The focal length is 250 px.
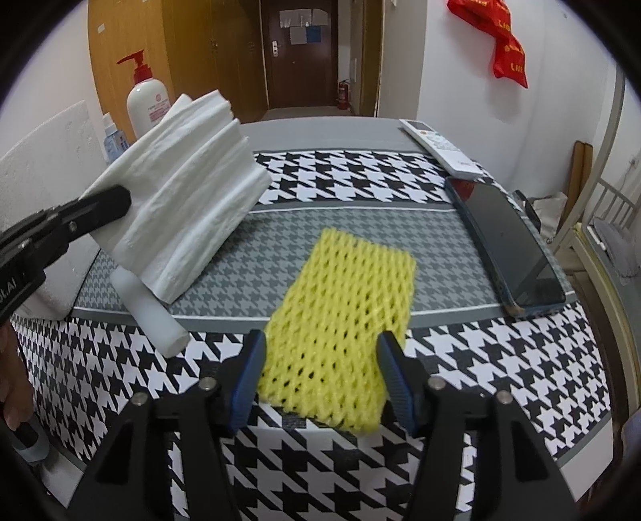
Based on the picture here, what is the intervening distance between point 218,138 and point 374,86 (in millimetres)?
2648

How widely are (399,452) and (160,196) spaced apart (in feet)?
0.61

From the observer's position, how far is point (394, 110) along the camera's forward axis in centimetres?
125.8

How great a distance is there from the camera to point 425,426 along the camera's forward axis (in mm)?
62

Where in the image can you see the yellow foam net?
(345, 321)

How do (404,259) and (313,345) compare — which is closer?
(313,345)

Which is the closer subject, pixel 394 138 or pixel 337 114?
pixel 394 138

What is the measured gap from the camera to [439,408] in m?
0.06

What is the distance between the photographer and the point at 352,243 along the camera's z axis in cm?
16.6

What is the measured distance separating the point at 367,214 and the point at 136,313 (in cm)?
19.4

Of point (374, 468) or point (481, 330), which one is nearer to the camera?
point (374, 468)

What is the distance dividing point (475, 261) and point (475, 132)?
4.292ft

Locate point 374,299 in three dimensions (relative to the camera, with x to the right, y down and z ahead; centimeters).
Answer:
(3.1, 1.5, 13.9)

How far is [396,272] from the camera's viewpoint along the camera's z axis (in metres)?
0.15

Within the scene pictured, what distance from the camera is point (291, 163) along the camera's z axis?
262mm

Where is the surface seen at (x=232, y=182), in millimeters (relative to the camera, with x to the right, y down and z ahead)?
(-60, -62, 152)

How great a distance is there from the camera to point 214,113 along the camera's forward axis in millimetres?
116

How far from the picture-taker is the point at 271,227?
0.19m
